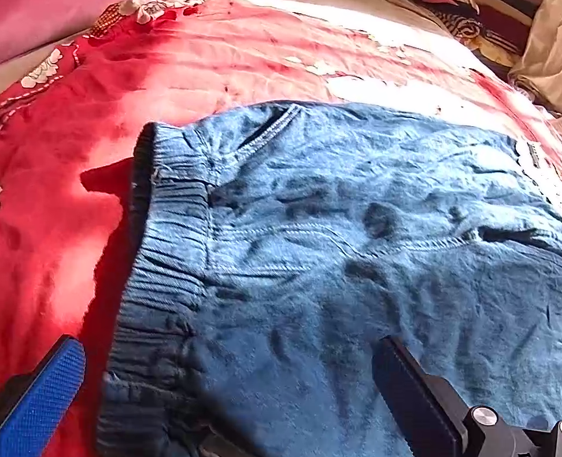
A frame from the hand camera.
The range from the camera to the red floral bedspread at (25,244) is 17.0 cm.
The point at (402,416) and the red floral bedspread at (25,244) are 20.8 cm apart.
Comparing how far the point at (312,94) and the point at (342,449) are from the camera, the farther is the point at (312,94).
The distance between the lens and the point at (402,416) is 8.8 cm.
